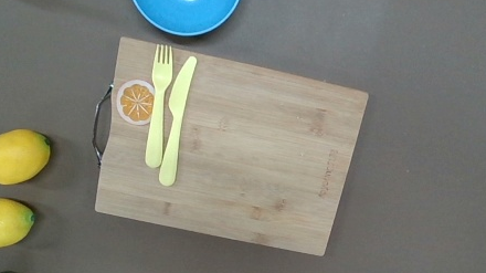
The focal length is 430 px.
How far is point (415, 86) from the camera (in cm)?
57.8
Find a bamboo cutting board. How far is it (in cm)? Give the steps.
Position in the image: (231, 158)
Edge pixels: (95, 120), (346, 178)
Size in the image = sqrt((346 - 95)^2 + (178 - 120)^2) = 258 px
True size ≈ 34.7 cm
Depth = focal length * true size / size in the image = 430 * 34.7 / 258 = 57.8 cm
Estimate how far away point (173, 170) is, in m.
0.573
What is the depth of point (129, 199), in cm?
58.5
